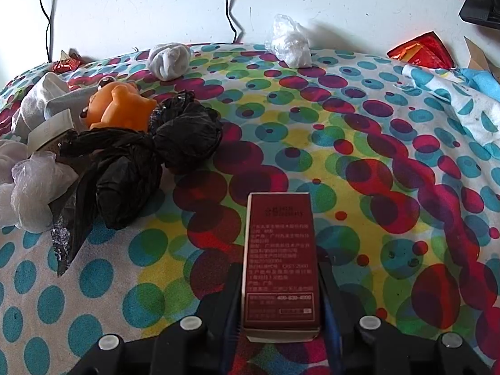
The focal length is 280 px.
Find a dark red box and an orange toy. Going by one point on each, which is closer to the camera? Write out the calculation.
Dark red box: at (281, 291), depth ≈ 9.6 cm
Orange toy: at (116, 104), depth ≈ 15.7 cm
Comparison: 9.6 < 15.7
Answer: dark red box
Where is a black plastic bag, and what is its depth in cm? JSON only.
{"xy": [123, 173], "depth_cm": 12.7}
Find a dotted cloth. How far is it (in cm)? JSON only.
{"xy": [445, 220], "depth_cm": 14.5}
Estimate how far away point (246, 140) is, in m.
0.197
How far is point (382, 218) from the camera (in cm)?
15.0
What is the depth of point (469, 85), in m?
0.241
